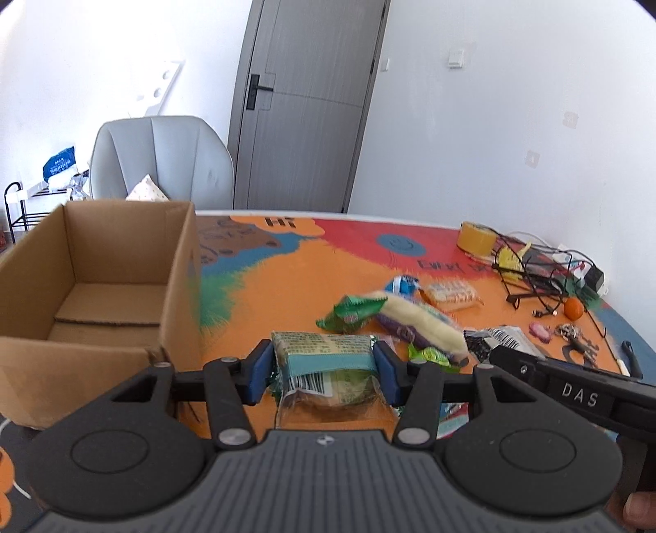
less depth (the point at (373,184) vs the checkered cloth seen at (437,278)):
no checkered cloth in this image
the point at (525,297)/the blue wrapper seen at (402,284) closer to camera:
blue wrapper seen at (402,284)
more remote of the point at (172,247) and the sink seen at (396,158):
no sink in view
depth of the small green bag seen at (352,313) (centimeters):
26.6
point-to-point distance the point at (466,149)–the point at (498,390) (centimeters):
118.6
